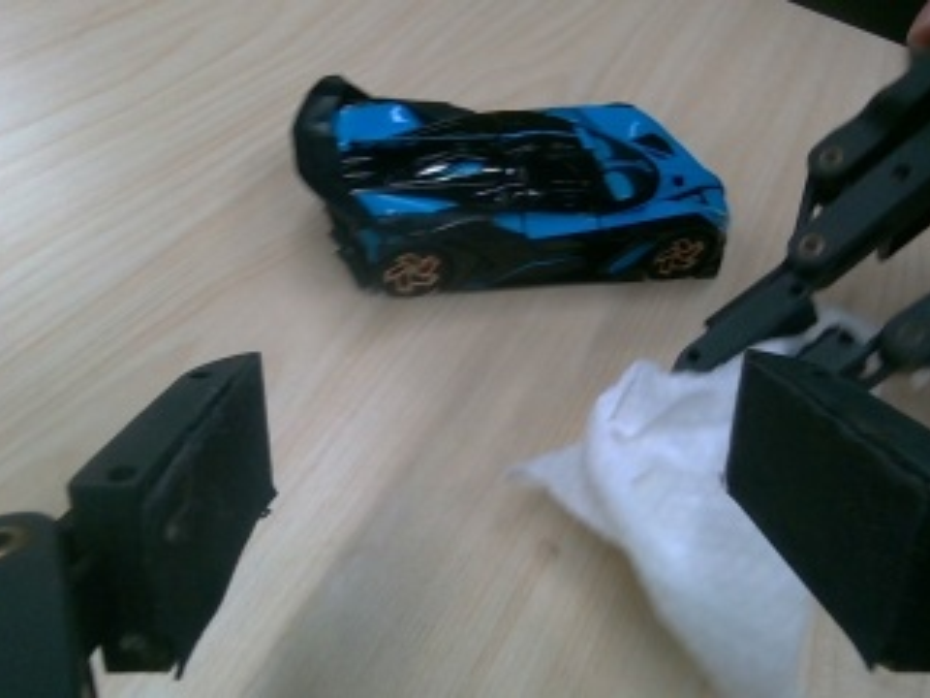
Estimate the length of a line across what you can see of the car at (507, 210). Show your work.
Physical size ≈ 5.7 cm
Endpoints: (500, 285), (517, 111)
Apparent size = √((517 − 500)² + (285 − 111)²) = 175 px
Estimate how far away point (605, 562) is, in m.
0.154
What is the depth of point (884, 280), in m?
0.235
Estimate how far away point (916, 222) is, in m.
0.148
